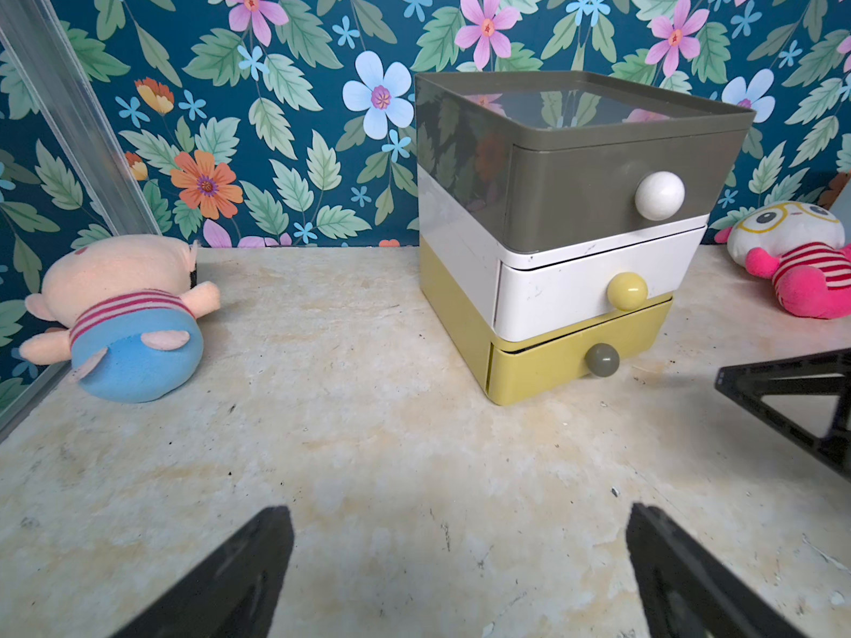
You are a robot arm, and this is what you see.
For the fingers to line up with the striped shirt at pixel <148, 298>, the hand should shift 0.27 metres left.
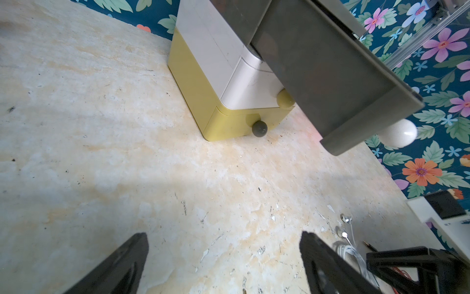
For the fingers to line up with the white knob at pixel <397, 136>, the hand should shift 0.17 metres right.
